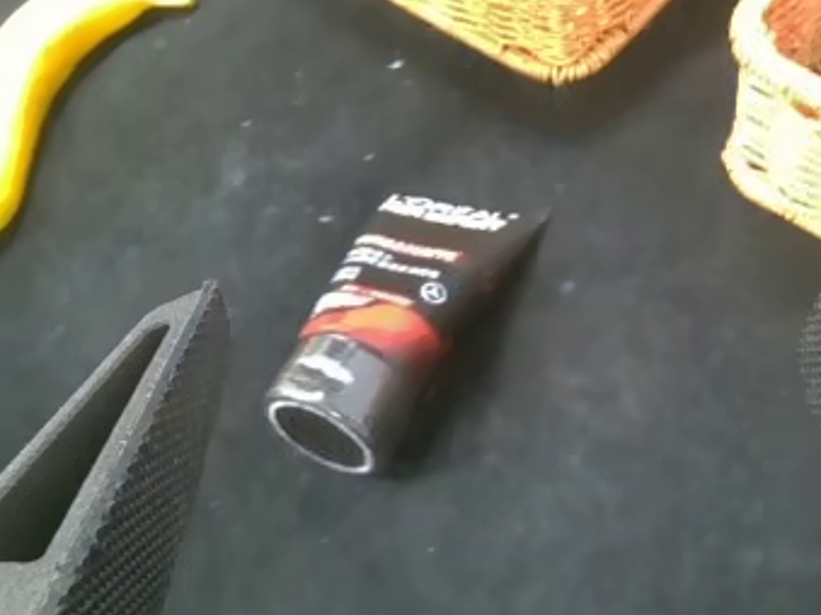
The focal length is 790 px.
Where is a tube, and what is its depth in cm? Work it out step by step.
Location: (437, 253)
Endpoints: (305, 454), (466, 207)
Span in the image = sqrt((466 - 305)^2 + (454 - 207)^2) = 295 px
Physical span ≈ 12.0 cm
Depth = focal length * physical span / span in the image = 790 * 12.0 / 295 = 32.1 cm
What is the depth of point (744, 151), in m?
0.296
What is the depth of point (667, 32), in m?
0.348
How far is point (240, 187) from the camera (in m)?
0.377
